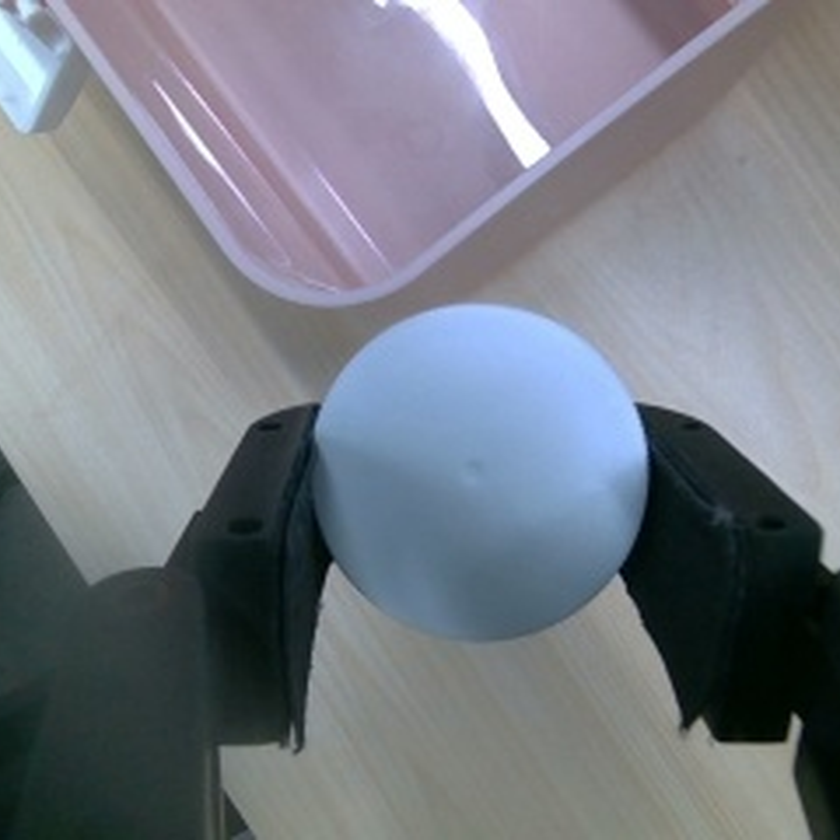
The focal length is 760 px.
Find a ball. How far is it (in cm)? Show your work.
Position in the image: (481, 446)
Edges: (316, 472), (649, 472)
Size in the image = 649 - 316 = 333 px
Physical size ≈ 4.0 cm
Depth = focal length · physical size / size in the image = 760 · 4.0 / 333 = 9.1 cm
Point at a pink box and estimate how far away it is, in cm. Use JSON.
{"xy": [383, 134], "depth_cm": 26.5}
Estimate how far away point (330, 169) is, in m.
0.27
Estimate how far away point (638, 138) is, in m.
0.26
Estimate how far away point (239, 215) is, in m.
0.28
